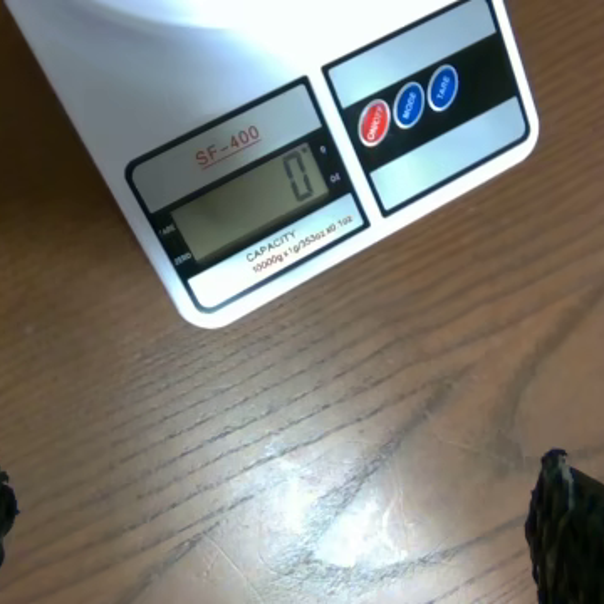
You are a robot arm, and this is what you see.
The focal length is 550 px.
Is the blue tare button @ (x=410, y=98) left or right of the robot hand?
[a] right
[b] left
[a] right
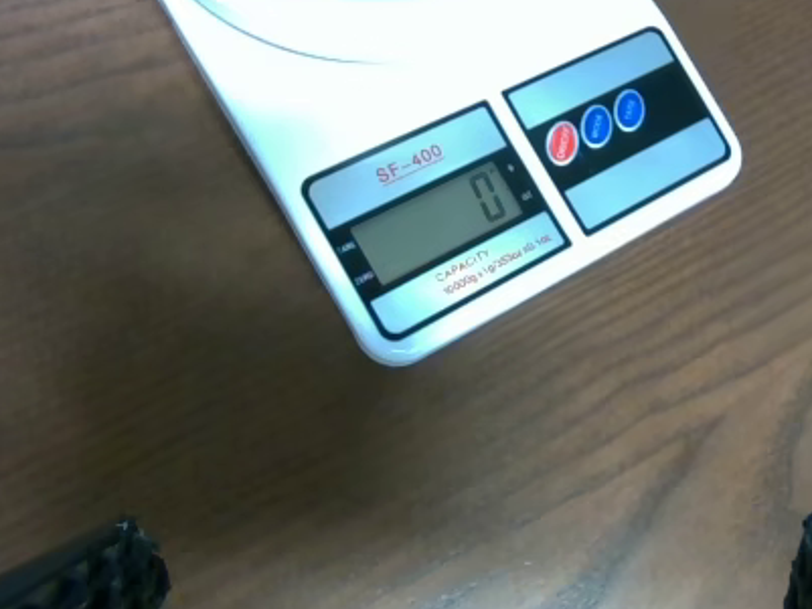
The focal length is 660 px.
Is the blue tare button @ (x=630, y=104) left or right of the robot hand?
[a] left
[b] right
[b] right
